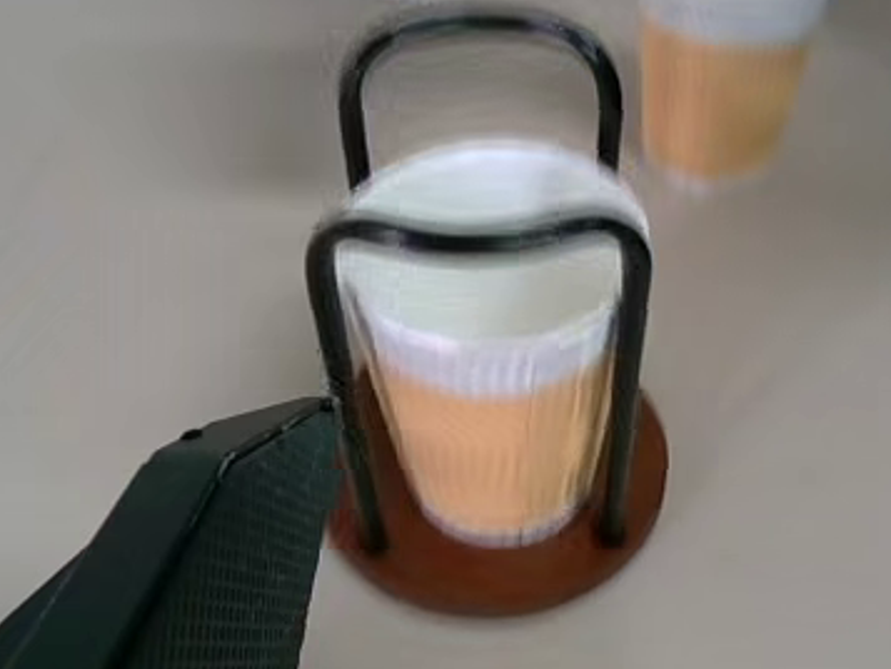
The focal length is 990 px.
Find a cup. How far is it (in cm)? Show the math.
Position in the image: (727, 113)
Edges: (642, 48), (807, 48)
Span in pixels = 807 − 642 = 165 px
Actual span ≈ 6.0 cm
Depth = focal length × actual span / span in pixels = 990 × 6.0 / 165 = 36.0 cm
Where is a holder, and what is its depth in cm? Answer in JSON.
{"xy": [385, 535], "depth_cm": 25.6}
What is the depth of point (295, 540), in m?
0.090
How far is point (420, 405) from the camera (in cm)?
22.2
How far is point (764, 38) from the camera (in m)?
0.340
